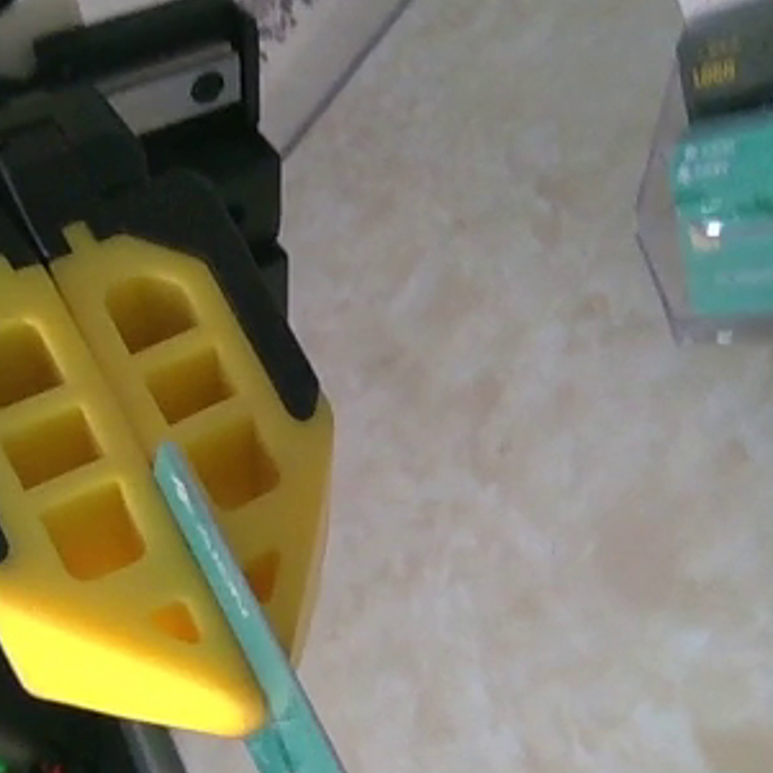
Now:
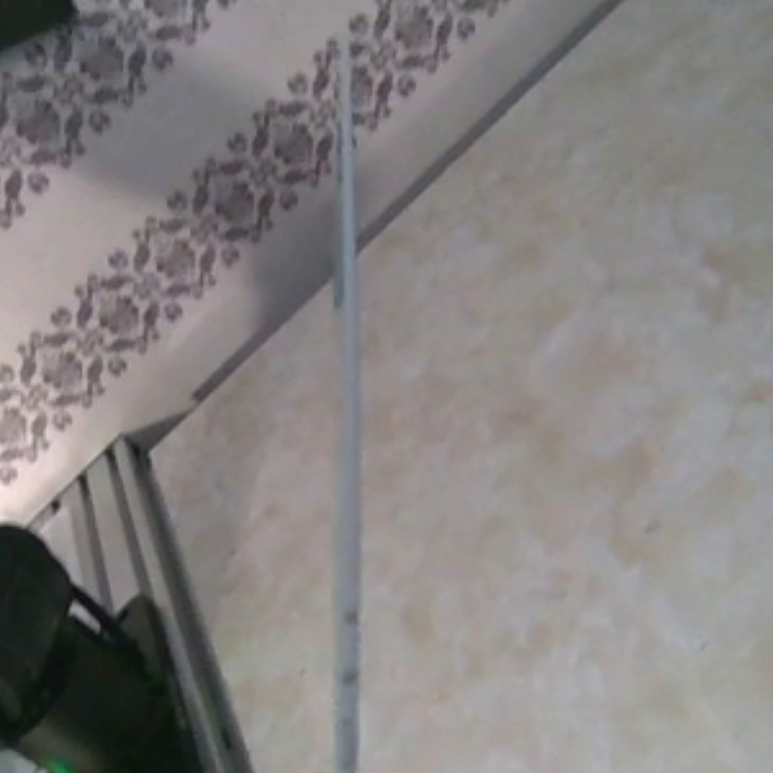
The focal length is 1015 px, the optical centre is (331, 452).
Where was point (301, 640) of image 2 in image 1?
hidden
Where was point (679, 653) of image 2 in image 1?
[533, 559]
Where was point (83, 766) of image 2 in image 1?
[15, 756]
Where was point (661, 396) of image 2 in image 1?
[506, 324]
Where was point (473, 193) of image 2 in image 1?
[331, 155]
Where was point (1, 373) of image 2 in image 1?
out of view
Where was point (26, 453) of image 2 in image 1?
out of view
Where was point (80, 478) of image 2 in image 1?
out of view
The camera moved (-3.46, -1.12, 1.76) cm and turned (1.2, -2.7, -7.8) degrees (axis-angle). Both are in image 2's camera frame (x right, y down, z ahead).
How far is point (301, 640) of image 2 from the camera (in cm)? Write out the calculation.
Match in image 1: hidden, so can't triangulate
Depth by eye ≈ 47.9 cm
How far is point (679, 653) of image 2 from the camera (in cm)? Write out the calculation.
Match in image 1: (533, 559)
Lens distortion: small
With the camera's turn undone = (533, 559) rotated by (-1.2, 2.7, 7.8) degrees = (566, 612)
Disparity in x = 566 - 679 = -113 px
Pixels from centre = 566 - 331 = 235 px
Depth = (focal length × move right - pixels from centre × move ahead) / disparity = (1015 × (-3.46) - 235 × 1.76) / (-113) = (-3511.9 - 413.6) / (-113) = -3925.5 / (-113) = 34.7 cm
